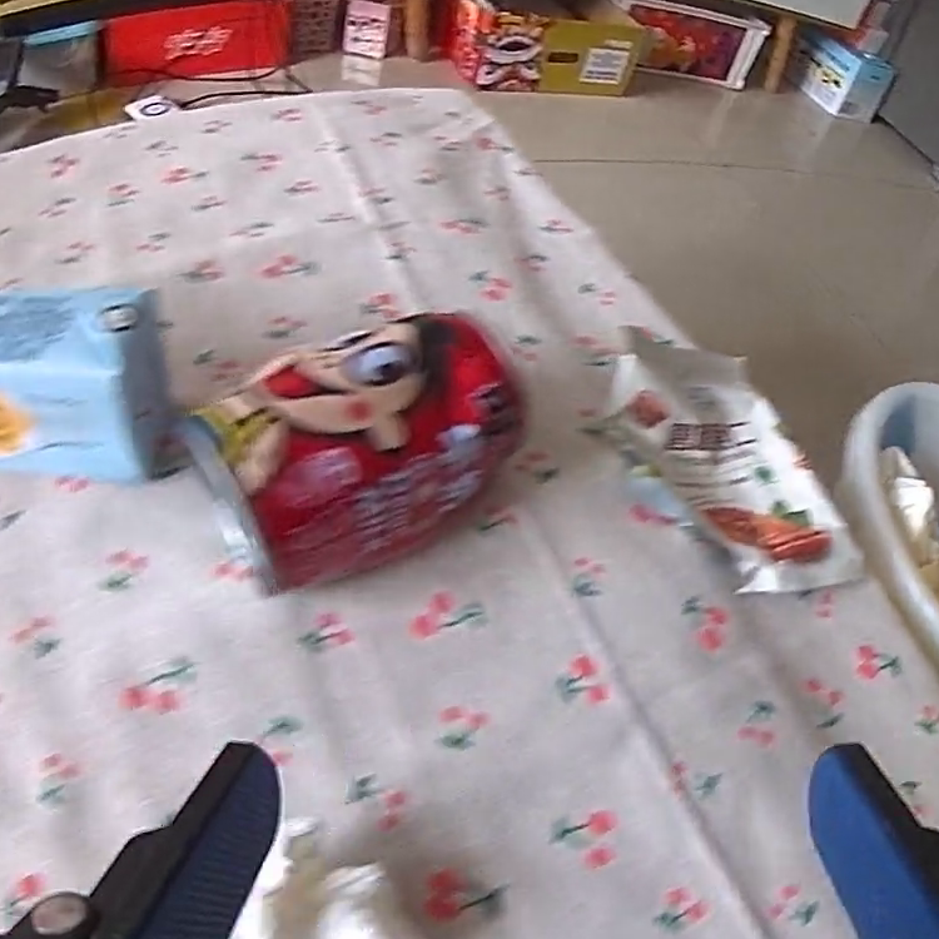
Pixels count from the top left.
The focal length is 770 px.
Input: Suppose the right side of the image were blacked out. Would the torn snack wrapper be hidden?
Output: yes
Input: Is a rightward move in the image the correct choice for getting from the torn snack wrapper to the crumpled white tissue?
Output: no
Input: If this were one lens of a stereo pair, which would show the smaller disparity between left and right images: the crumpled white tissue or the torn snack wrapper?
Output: the torn snack wrapper
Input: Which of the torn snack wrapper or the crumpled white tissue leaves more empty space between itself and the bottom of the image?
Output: the torn snack wrapper
